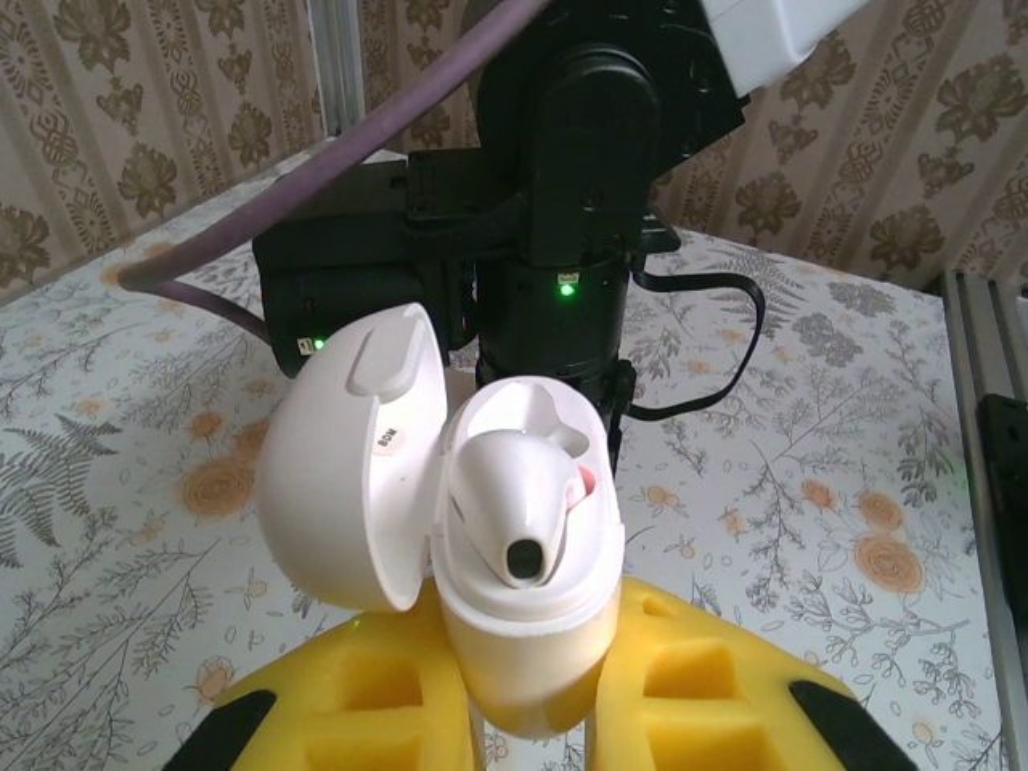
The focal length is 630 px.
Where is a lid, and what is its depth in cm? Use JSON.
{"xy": [347, 474], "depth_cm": 5.8}
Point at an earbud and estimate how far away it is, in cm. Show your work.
Pixel: (516, 485)
Endpoints: (485, 559), (537, 436)
Span in pixels = sqrt((537 - 485)^2 + (559 - 436)^2) = 134 px
Physical span ≈ 1.3 cm
Distance from the camera = focal length * physical span / span in pixels = 630 * 1.3 / 134 = 6.1 cm
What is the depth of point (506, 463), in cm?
6.1
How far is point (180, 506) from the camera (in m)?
0.361
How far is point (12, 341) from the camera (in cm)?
45.5
